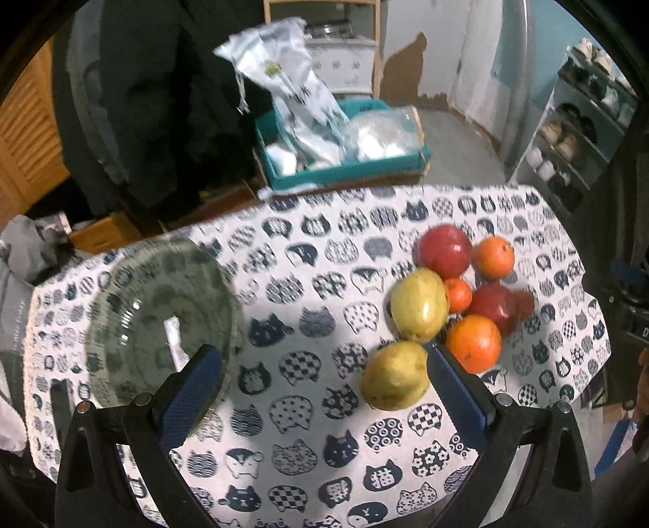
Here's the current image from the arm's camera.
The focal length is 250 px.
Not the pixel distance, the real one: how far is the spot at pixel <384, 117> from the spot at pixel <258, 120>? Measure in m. Around 0.285 metres, point to point.
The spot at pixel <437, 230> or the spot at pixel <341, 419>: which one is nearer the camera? The spot at pixel <341, 419> is closer.
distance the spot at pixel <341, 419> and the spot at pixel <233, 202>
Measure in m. I'd say 0.655 metres.
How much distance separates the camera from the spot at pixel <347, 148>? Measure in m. Roughly 0.466 metres.
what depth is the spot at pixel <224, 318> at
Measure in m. Roughly 0.264 metres from the viewpoint.
